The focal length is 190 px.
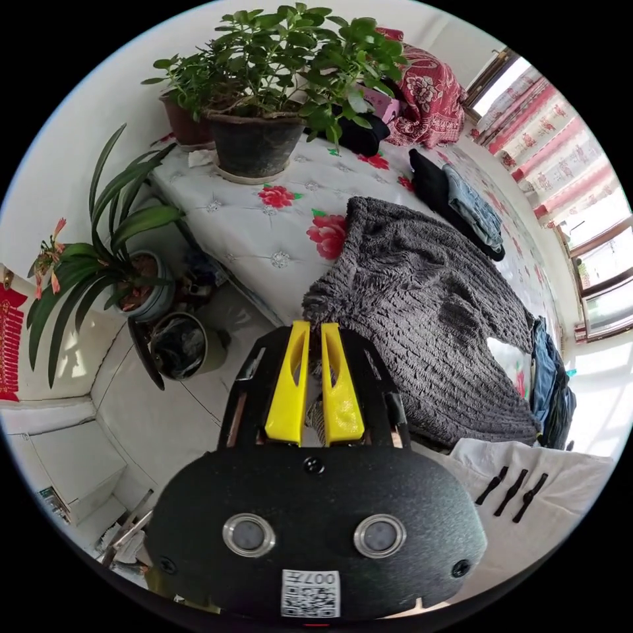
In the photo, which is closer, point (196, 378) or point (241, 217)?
point (241, 217)

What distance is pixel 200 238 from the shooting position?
0.336 m

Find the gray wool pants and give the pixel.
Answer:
(422,310)

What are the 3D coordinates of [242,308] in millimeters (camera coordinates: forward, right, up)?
(995, -428, 72)

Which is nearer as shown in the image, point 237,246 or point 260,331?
point 237,246

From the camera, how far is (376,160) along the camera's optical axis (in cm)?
44.8

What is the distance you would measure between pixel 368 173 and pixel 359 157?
8.1cm

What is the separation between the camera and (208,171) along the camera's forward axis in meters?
0.299

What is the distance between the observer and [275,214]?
315 millimetres

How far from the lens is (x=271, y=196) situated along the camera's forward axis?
324 mm

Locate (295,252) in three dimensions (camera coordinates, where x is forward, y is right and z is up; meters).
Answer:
(0.306, -0.040, 0.118)

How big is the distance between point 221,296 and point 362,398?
1.082 m

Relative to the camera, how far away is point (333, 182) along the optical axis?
1.232 ft

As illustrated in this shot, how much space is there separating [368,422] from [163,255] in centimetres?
88.4

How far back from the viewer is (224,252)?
1.036 feet

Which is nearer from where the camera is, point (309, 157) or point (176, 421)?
point (309, 157)

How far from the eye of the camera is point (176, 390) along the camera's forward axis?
0.835 metres

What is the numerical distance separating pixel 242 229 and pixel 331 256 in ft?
0.559
